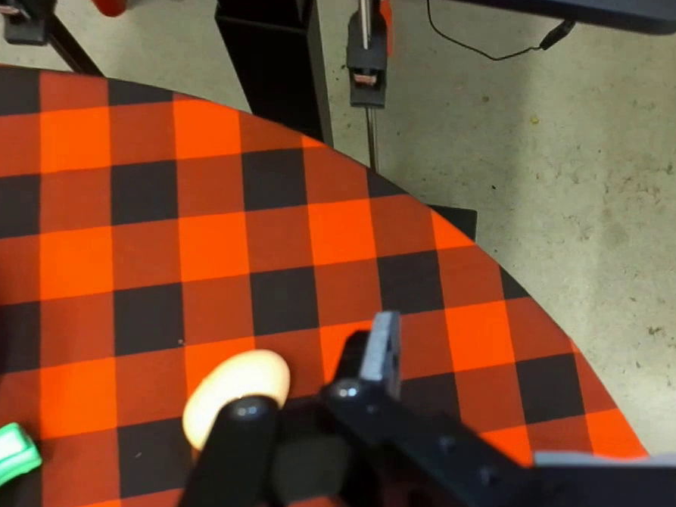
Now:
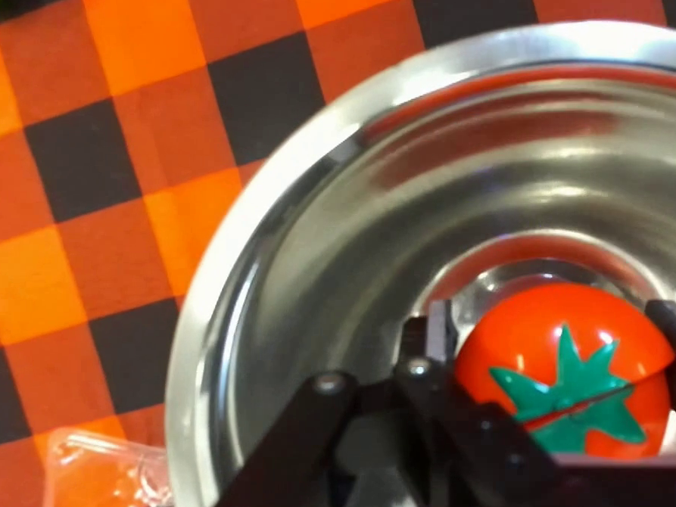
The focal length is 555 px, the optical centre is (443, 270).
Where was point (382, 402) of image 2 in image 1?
on the gripper
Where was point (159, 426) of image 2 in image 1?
out of view
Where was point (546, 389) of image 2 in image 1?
out of view
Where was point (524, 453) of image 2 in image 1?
on the gripper
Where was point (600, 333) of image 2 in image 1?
out of view
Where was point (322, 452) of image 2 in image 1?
on the gripper
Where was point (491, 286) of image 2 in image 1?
out of view
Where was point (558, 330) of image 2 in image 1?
out of view
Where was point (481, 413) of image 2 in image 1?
on the gripper
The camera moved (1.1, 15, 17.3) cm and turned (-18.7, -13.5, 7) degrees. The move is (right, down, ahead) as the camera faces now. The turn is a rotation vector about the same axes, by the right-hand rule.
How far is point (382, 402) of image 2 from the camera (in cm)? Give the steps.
Same point in image 1: it moves with the camera, so can't triangulate
Depth by eye ~ 11.9 cm
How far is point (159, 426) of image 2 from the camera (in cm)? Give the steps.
Same point in image 1: out of view, so can't triangulate
Depth by eye ~ 22.9 cm
